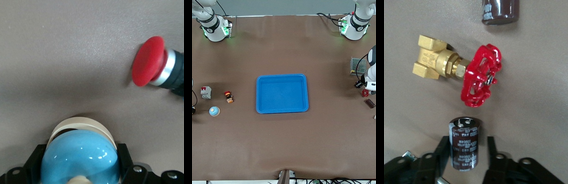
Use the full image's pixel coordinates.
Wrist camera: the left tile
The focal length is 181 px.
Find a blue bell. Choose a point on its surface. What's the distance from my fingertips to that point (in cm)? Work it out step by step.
Where the fingertips would meet: at (81, 151), depth ≈ 16.4 cm
Blue bell: at (80, 164), depth ≈ 11.6 cm
Ahead = object depth − fingertip depth = 11.6 − 16.4 = -4.8 cm
Right of the fingertips ≈ 0.3 cm
Down from the fingertips ≈ -0.9 cm
Straight-line distance = √(ahead² + right² + down²) = √((-4.8)² + 0.3² + (-0.9)²) = 4.9 cm
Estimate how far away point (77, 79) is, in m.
0.150
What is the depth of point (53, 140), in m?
0.132
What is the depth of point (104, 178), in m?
0.119
